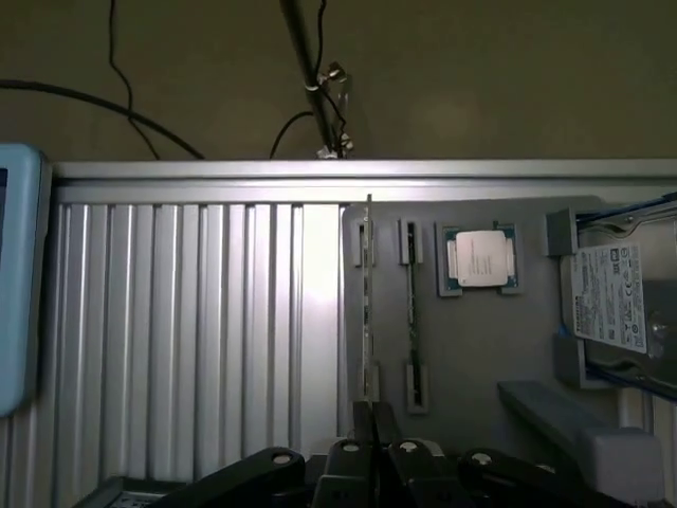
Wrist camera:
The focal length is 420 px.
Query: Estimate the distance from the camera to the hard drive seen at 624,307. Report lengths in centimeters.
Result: 24.7 centimetres.
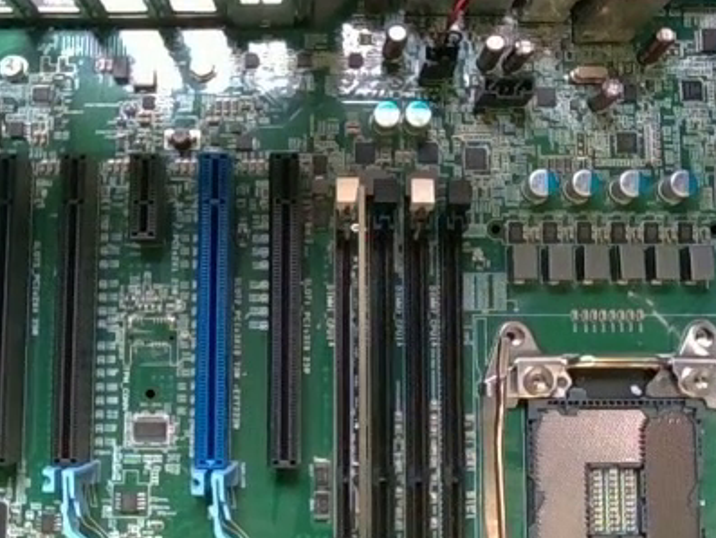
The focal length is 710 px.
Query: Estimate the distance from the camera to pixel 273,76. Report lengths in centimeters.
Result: 21.9 centimetres.
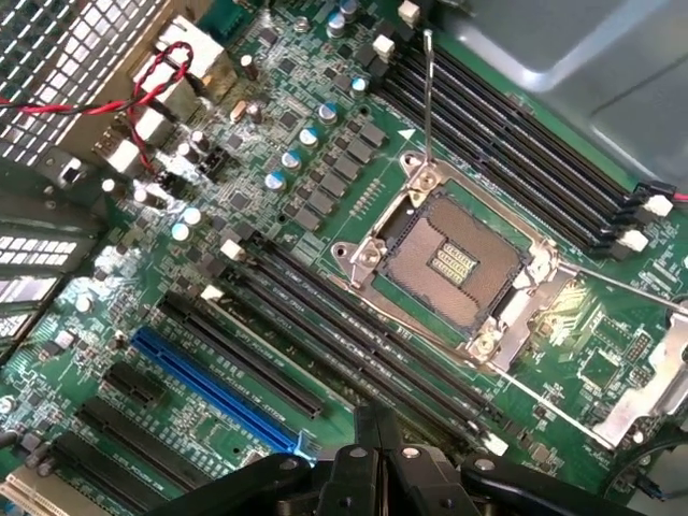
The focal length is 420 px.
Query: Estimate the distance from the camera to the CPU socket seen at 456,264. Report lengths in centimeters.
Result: 20.8 centimetres.
